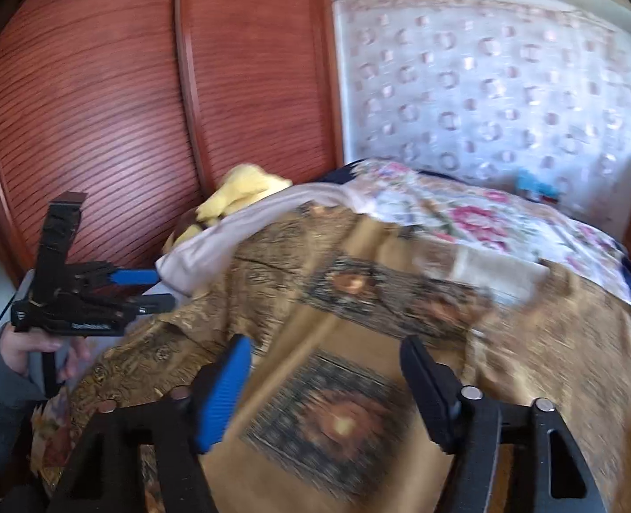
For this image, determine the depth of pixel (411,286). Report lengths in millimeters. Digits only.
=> 300
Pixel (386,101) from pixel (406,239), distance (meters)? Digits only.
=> 1.846
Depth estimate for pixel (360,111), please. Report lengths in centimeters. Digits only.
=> 194.4
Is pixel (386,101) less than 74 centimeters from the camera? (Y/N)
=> N
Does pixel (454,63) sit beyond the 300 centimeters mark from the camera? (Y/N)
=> N
